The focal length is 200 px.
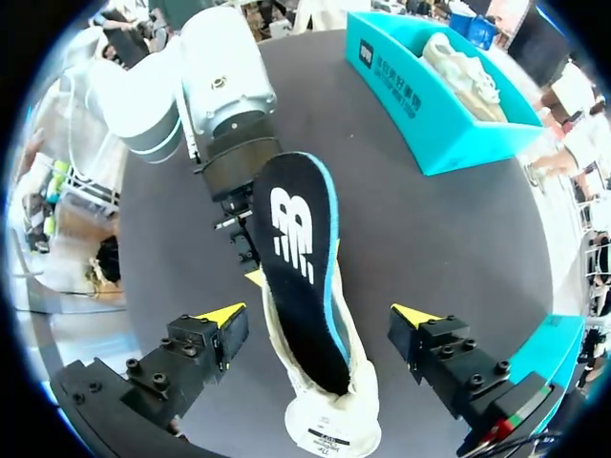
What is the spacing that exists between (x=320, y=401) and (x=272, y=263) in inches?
5.74

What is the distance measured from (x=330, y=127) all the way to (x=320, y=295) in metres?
0.284

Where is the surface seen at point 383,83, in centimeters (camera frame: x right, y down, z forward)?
(11.4, -27.0, 27.0)

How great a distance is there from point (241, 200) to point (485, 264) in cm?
37.7

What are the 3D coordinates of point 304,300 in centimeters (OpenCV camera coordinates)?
(-1.1, 4.6, 13.7)

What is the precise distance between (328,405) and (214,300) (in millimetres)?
218

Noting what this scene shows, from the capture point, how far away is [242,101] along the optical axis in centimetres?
14.8

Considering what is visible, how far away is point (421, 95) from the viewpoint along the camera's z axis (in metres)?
0.201

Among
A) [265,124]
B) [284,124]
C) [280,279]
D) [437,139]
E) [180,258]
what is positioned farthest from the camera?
[284,124]

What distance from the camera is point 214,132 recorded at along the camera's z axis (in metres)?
0.165

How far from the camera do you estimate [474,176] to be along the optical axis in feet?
0.910

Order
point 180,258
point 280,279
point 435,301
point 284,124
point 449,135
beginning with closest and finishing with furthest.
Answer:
point 280,279, point 449,135, point 435,301, point 180,258, point 284,124

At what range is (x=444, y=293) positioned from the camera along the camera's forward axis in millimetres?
248

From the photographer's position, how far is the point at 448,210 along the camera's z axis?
27.0cm

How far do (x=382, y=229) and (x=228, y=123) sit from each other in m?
0.230

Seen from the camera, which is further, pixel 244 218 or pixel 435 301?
pixel 435 301

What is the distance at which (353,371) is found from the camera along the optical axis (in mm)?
143

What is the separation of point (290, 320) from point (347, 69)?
0.487 metres

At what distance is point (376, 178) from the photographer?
0.284 meters

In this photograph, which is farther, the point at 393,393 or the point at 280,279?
the point at 393,393

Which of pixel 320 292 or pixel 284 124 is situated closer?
pixel 320 292

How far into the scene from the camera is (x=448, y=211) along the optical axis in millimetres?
270

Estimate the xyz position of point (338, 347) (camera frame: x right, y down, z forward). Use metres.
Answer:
(0.015, 0.089, 0.139)
